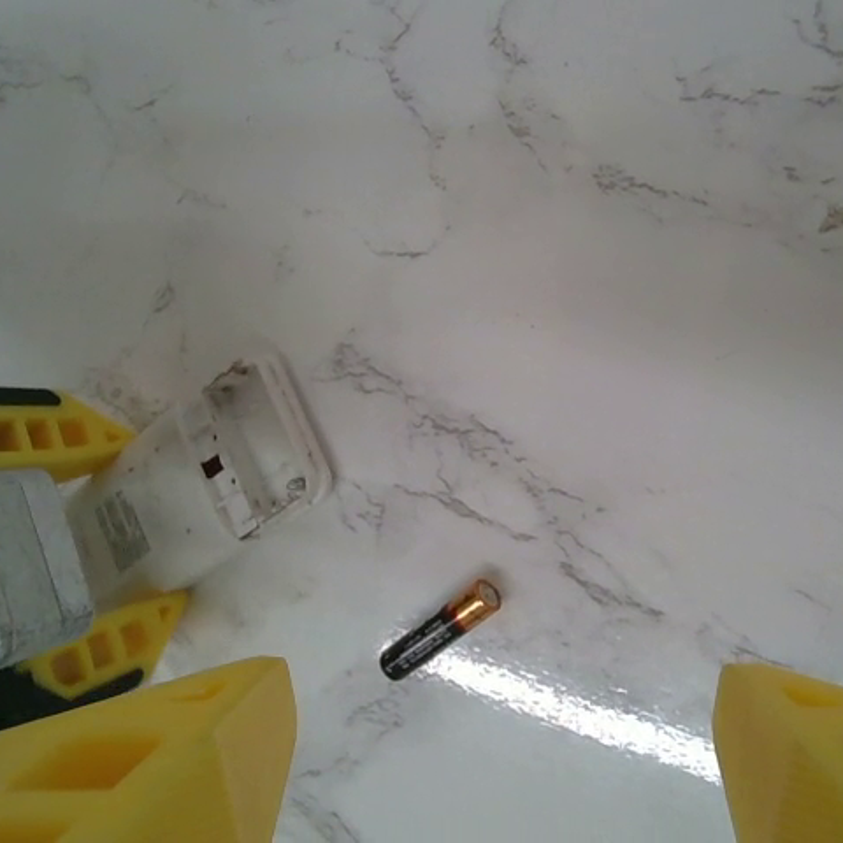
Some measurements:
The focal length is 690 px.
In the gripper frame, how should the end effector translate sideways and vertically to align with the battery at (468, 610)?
1.1 centimetres to the left, then 5.6 centimetres down.
